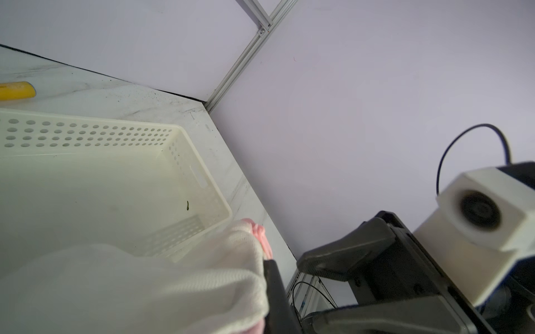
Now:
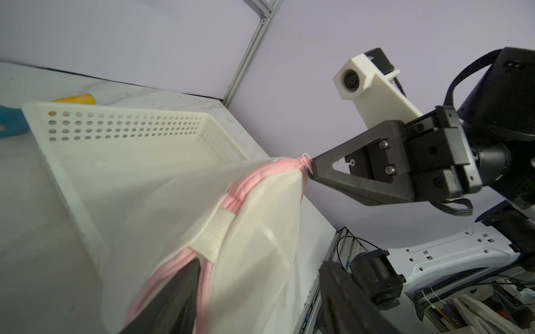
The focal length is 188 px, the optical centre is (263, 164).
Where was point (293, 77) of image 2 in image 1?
[282, 98]
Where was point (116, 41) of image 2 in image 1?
[80, 23]
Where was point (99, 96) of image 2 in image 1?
[46, 84]
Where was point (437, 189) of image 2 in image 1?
moved
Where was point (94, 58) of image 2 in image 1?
[46, 37]
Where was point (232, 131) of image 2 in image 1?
[209, 142]
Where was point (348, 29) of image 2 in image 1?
[344, 66]
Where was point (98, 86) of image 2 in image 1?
[48, 70]
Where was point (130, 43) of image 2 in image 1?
[98, 28]
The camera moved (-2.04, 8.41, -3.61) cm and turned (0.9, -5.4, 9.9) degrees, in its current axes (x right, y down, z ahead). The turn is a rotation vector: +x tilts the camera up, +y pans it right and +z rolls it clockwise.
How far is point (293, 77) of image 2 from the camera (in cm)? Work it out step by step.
In image 1: (282, 98)
Lens distortion: small, but non-square pixels can throw off triangulation
Estimated depth: about 72.5 cm
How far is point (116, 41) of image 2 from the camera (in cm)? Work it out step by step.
In image 1: (80, 23)
Lens distortion: small, but non-square pixels can throw off triangulation
Estimated depth: about 46.8 cm
